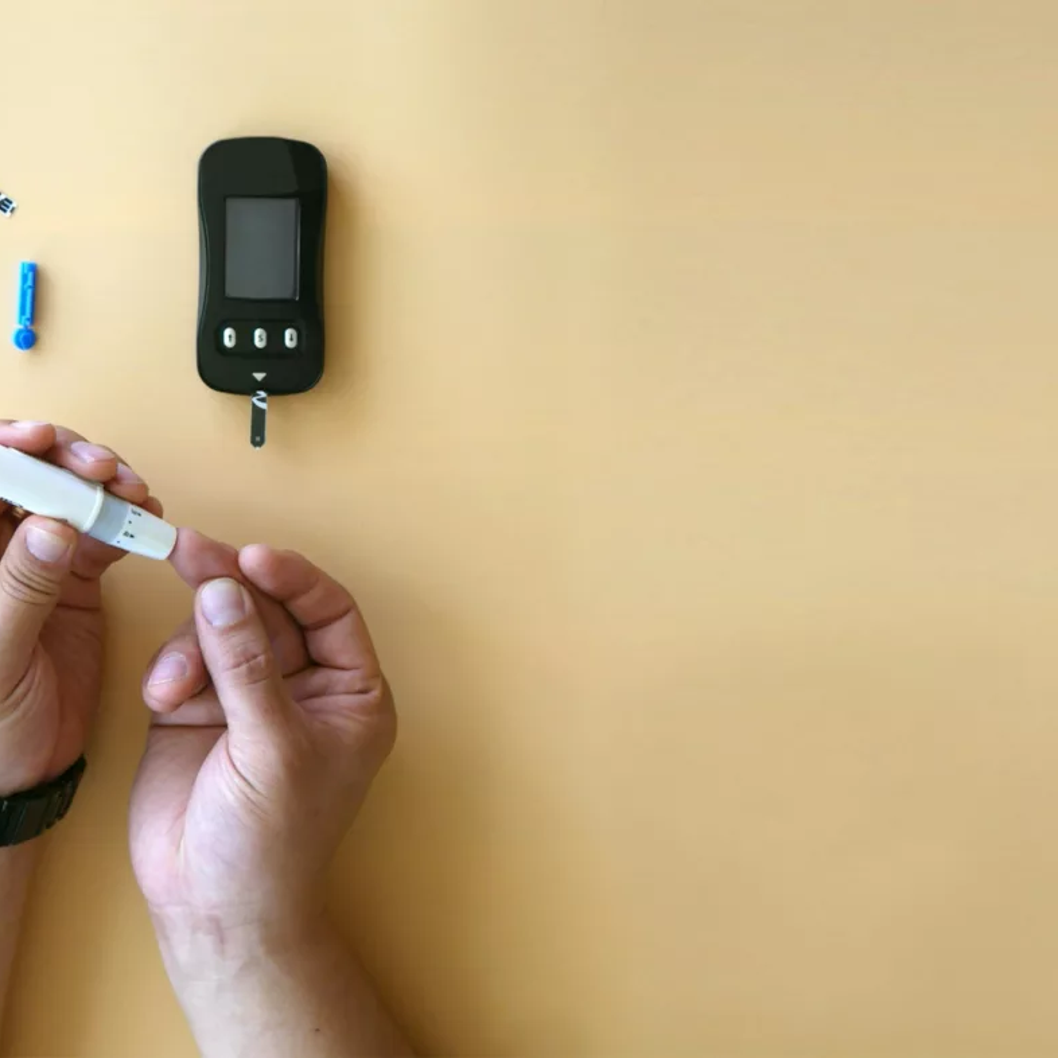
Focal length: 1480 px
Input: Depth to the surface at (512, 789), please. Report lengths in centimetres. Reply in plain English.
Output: In this image, the depth of the surface at (512, 789) is roughly 54.1cm.
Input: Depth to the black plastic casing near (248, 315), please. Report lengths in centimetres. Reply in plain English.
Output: In this image, the depth of the black plastic casing near (248, 315) is roughly 52.7cm.
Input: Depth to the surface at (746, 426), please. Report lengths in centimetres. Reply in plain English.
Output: In this image, the depth of the surface at (746, 426) is roughly 54.1cm.
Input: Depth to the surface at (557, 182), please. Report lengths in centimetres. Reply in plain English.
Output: In this image, the depth of the surface at (557, 182) is roughly 54.0cm.
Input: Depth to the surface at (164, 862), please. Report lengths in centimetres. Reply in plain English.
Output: In this image, the depth of the surface at (164, 862) is roughly 50.5cm.
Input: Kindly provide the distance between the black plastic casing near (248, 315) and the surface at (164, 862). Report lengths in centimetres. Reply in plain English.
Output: In the real scene, the black plastic casing near (248, 315) and the surface at (164, 862) are separated by 19.3cm, point to point.
